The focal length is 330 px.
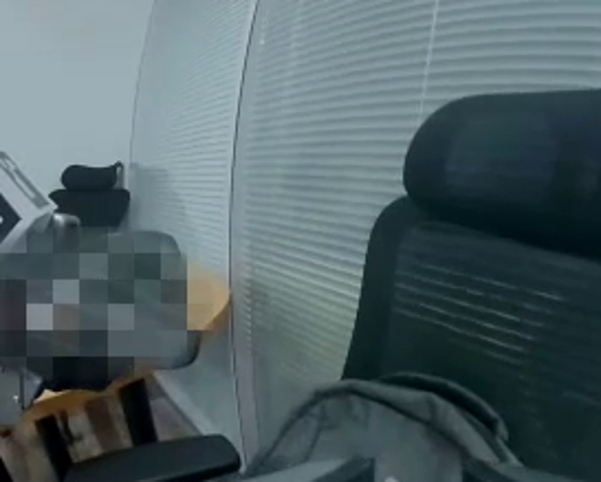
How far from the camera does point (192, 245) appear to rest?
1124 millimetres

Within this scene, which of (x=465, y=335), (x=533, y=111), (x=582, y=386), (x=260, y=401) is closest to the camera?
(x=582, y=386)

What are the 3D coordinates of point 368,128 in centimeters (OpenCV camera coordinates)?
(11.3, -20.4, 58.9)

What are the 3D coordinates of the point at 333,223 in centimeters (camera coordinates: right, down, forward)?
(6.3, -3.5, 65.7)

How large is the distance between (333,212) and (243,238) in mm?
329

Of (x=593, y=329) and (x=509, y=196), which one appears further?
(x=509, y=196)

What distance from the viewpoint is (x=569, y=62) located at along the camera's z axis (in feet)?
1.084

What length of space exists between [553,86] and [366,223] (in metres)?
0.372

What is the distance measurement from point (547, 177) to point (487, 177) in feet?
0.218

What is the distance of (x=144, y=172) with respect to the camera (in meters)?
1.521

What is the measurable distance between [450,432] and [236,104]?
88.8cm

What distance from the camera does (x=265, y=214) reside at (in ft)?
2.715

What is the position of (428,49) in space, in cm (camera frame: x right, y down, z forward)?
(18.7, -32.4, 49.7)

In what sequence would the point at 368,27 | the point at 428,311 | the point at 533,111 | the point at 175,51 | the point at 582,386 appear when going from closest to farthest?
1. the point at 582,386
2. the point at 533,111
3. the point at 428,311
4. the point at 368,27
5. the point at 175,51

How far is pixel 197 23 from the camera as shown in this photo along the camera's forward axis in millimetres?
1150

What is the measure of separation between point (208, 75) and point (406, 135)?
767mm

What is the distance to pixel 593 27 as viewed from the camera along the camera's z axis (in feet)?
0.989

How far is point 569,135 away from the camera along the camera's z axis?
253 mm

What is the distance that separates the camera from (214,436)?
457 mm

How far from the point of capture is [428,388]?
0.302m

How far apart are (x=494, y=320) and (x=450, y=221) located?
5.38 inches

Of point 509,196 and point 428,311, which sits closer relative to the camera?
point 509,196
